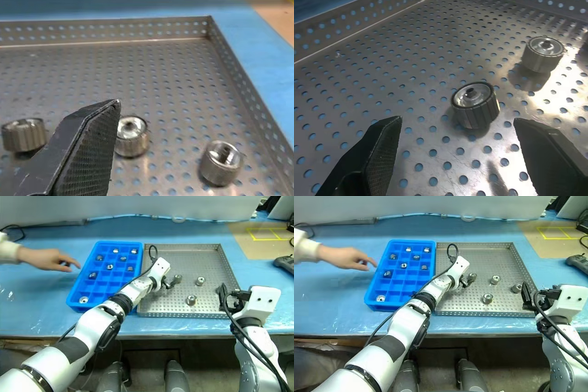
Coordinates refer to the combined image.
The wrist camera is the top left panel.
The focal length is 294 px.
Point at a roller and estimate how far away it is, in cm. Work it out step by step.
Location: (221, 161)
Opposite edges: (210, 184), (230, 143)
Span in the image = √((230 - 210)² + (184 - 143)²) = 46 px
Real span ≈ 3.9 cm
Depth = focal length · real span / span in the image = 294 · 3.9 / 46 = 24.9 cm
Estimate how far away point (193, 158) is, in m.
0.288
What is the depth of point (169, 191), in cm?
25.6
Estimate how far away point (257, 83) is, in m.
0.399
